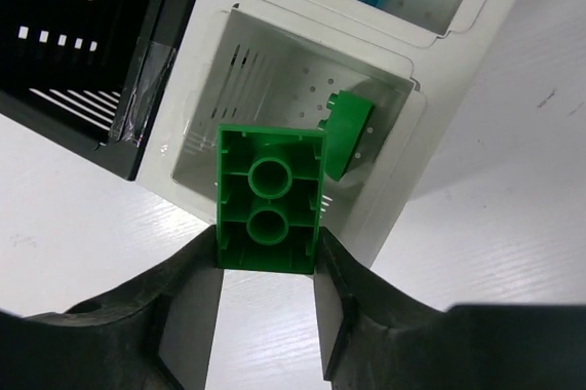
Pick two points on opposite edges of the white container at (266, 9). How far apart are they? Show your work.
Physical span ≈ 10.5 cm
Edge pixels: (191, 17), (455, 109)
Span in pixels = √((455 - 191)² + (109 - 17)²) = 280 px
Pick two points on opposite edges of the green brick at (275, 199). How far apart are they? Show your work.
Physical span ≈ 3.4 cm
Edge pixels: (217, 196), (321, 203)
Span in pixels = √((321 - 217)² + (203 - 196)²) = 104 px
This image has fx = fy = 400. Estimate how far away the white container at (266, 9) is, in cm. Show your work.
Distance = focal length × physical span / span in pixels = 400 × 10.5 / 280 = 15.0 cm
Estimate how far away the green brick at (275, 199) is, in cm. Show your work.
Distance = focal length × physical span / span in pixels = 400 × 3.4 / 104 = 13.1 cm
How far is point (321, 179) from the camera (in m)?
0.127
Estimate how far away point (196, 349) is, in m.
0.102
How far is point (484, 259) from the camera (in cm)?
27.1
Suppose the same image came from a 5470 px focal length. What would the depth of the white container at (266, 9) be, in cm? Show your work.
Distance = focal length × physical span / span in pixels = 5470 × 10.5 / 280 = 205.1 cm
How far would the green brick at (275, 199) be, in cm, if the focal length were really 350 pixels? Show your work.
Distance = focal length × physical span / span in pixels = 350 × 3.4 / 104 = 11.4 cm
